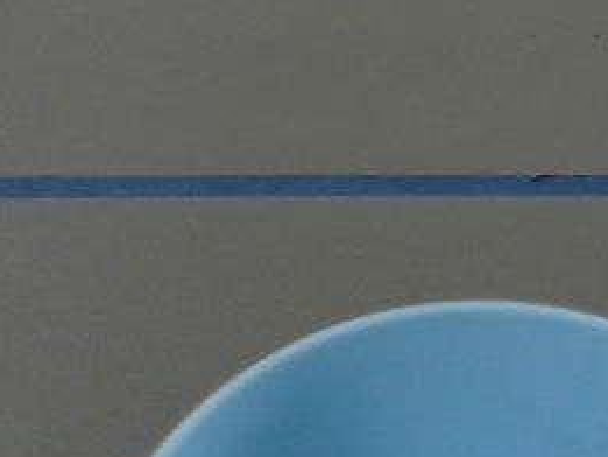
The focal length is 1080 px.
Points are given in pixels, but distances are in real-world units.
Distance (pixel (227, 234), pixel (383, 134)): 60mm.
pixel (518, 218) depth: 281mm.
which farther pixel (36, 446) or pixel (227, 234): Pixel (227, 234).
